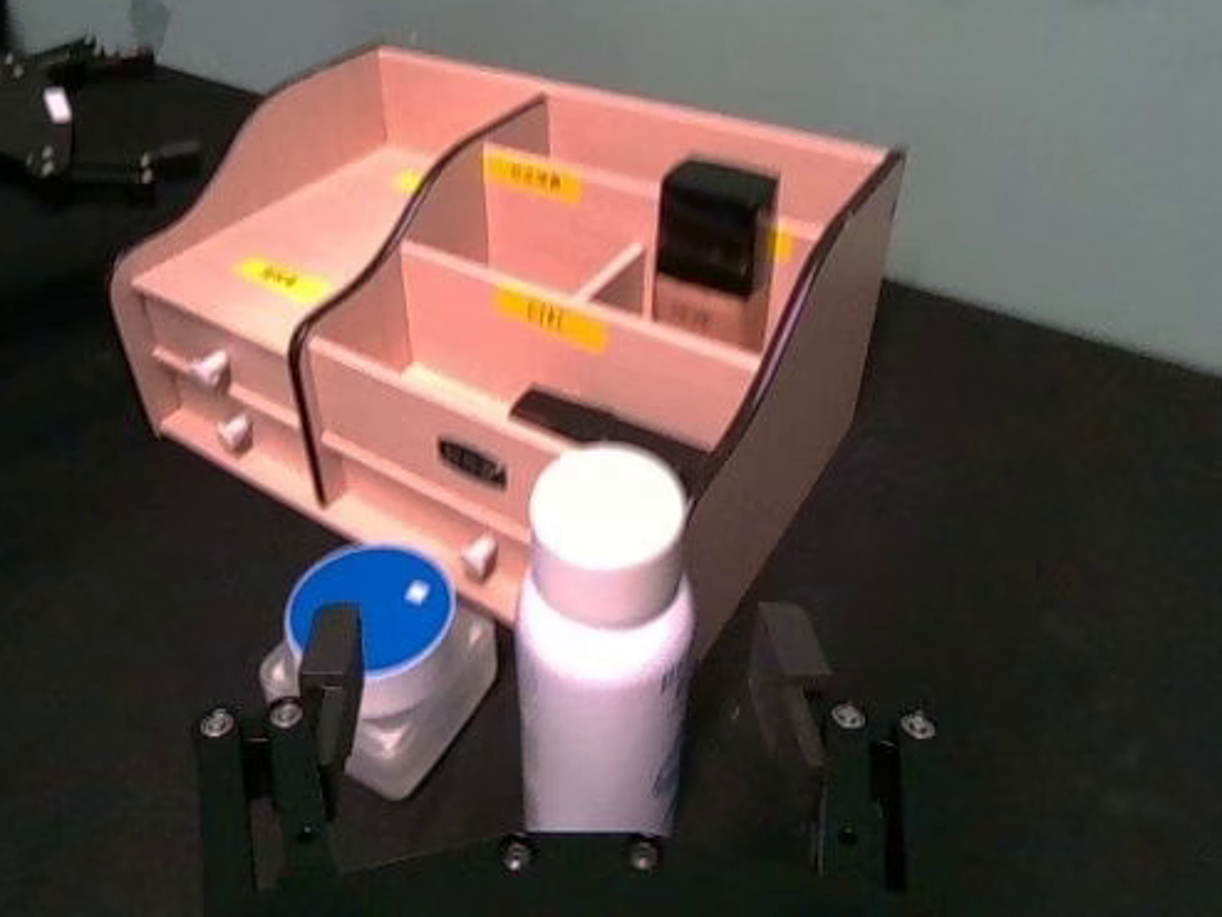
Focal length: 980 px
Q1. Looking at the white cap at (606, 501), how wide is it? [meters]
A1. 0.032 m

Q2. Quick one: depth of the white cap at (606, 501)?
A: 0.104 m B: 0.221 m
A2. B

